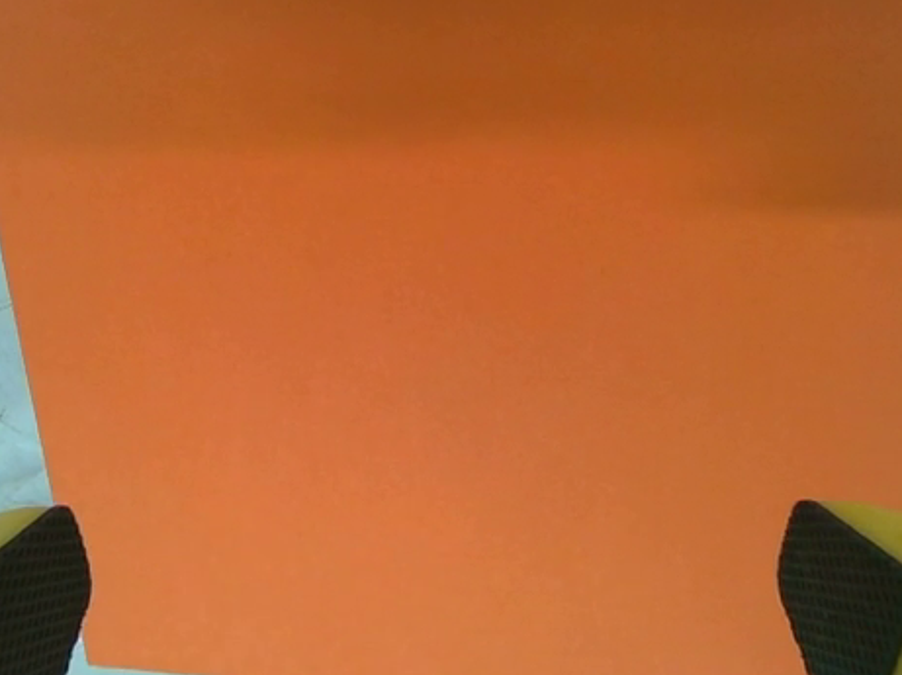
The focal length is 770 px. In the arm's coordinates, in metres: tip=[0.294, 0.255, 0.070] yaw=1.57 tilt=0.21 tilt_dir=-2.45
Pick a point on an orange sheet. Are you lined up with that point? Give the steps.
Orange sheet: pixel (517, 173)
Spot straight below the gripper: (470, 347)
Offset right in the image ≈ 0.008 m
Offset up in the image ≈ 0.035 m
Image right, in the arm's axes = (cos(yaw), sin(yaw)) = (cos(1.57), sin(1.57)) = (0.001, 1.000)
Image up, in the arm's axes = (-sin(yaw), cos(yaw)) = (-1.000, 0.001)
Move = offset right × image right + offset up × image up = 0.008 × (0.001, 1.000) + 0.035 × (-1.000, 0.001) = (-0.035, 0.008) m
New position = tip + move = (0.294, 0.255) + (-0.035, 0.008) = (0.259, 0.263) m
Length of the move = √((-0.035)² + 0.008²) = 0.036 m
Lined up (within 0.02 m)? 0.036 ≥ 0.02, so no
